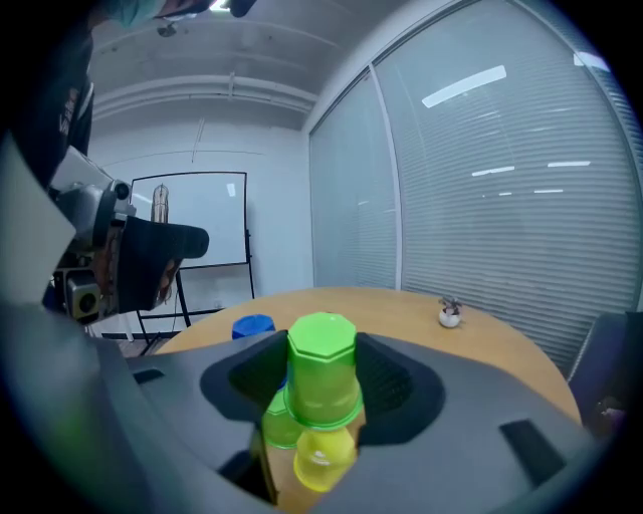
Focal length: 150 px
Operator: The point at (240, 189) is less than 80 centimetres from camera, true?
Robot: Nope.
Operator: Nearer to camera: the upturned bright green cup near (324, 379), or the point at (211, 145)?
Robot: The upturned bright green cup near (324, 379).
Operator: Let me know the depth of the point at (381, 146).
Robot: 75.8 centimetres.
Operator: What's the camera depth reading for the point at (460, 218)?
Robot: 47.7 centimetres.
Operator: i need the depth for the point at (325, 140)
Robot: 128.0 centimetres.
